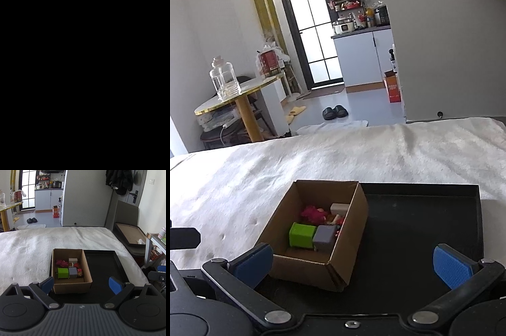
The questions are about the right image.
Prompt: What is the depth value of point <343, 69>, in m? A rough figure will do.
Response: 2.74 metres.

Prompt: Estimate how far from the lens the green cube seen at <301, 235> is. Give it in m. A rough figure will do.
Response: 0.44 metres.

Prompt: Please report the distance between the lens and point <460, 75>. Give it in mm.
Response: 1414 millimetres.

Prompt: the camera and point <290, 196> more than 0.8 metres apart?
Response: Nope.

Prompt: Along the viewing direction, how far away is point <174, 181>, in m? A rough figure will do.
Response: 0.99 metres.

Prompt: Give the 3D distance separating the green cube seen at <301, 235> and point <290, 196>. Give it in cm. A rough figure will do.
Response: 9 centimetres.

